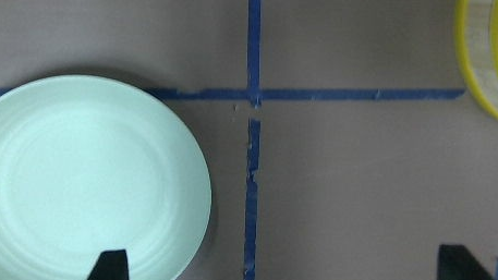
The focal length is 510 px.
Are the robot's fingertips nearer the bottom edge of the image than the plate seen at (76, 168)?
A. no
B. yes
B
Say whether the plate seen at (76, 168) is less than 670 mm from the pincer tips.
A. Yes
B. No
A
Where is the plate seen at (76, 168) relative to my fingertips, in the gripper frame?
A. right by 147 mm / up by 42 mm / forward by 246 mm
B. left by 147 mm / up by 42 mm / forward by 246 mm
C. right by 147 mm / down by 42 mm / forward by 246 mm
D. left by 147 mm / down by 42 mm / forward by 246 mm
D
